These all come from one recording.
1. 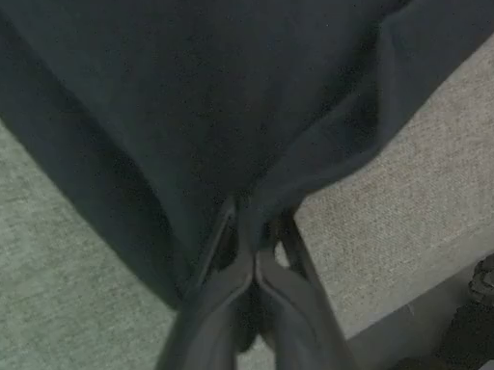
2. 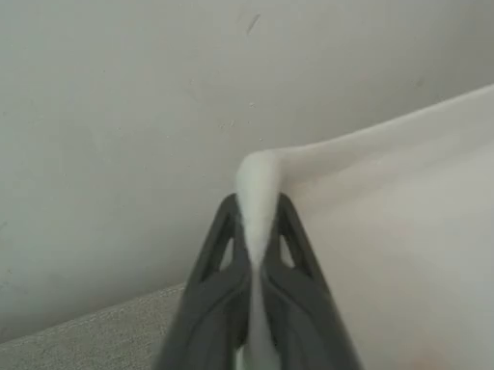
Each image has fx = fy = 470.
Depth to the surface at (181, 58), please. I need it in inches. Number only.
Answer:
11.7
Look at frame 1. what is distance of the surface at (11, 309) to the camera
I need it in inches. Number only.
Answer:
4.5
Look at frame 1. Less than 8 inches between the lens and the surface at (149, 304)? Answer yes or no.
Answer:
yes
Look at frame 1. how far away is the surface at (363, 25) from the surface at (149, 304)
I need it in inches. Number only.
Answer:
3.8
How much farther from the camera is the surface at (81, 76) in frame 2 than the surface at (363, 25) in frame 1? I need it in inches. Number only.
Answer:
6.2
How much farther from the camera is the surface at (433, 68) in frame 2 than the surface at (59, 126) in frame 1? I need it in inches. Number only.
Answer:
9.6
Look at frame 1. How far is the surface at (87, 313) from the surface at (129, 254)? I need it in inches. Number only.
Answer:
0.7
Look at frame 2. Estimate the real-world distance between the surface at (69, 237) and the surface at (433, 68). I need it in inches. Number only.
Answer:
12.2
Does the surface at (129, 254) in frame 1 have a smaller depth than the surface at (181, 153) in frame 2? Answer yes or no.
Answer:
yes
